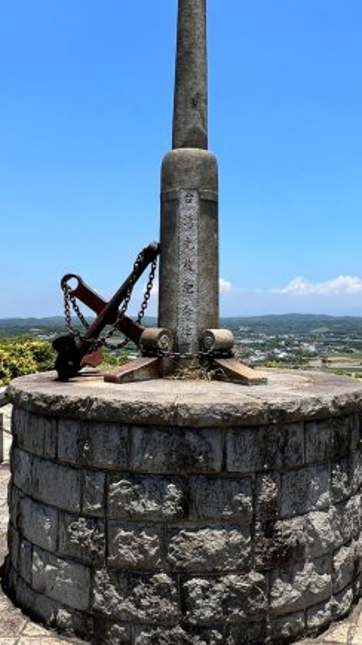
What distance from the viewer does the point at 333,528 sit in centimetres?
413

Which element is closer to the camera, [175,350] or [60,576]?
[60,576]

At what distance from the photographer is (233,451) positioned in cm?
375

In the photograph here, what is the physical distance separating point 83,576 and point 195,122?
4022 millimetres

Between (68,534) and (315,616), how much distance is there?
1.72 meters

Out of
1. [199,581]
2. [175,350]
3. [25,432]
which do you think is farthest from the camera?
[175,350]

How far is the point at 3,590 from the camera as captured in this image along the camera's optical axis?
4697 mm

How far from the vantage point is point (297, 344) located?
200 ft

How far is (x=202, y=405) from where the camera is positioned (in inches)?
144

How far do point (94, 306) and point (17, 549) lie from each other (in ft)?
7.73

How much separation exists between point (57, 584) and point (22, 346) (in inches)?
489

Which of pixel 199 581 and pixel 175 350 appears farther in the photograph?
pixel 175 350

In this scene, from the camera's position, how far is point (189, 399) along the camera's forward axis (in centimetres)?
383

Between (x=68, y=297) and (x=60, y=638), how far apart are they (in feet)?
10.1

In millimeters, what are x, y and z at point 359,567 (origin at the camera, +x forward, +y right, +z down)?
(4538, 1336, 1825)

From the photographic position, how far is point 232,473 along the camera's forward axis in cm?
375

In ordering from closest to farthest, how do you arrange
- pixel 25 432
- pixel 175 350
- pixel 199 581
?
pixel 199 581, pixel 25 432, pixel 175 350

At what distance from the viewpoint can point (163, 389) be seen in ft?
14.7

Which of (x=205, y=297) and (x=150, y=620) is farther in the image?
(x=205, y=297)

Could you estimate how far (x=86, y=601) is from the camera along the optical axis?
12.9 feet

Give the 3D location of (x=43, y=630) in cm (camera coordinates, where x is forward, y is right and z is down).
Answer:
(410, -91, 205)

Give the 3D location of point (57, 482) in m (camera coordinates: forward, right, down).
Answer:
(4.07, -0.83, 1.07)

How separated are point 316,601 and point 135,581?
48.5 inches
